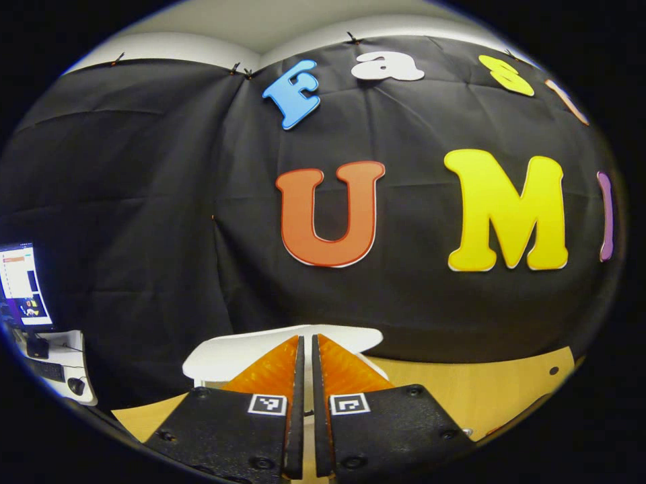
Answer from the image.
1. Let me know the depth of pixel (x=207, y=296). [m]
0.69 metres
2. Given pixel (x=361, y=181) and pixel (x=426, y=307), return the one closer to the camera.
pixel (x=426, y=307)
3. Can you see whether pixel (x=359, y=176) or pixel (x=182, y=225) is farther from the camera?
pixel (x=182, y=225)
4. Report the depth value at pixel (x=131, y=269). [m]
0.50 metres
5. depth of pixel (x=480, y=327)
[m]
0.36 metres
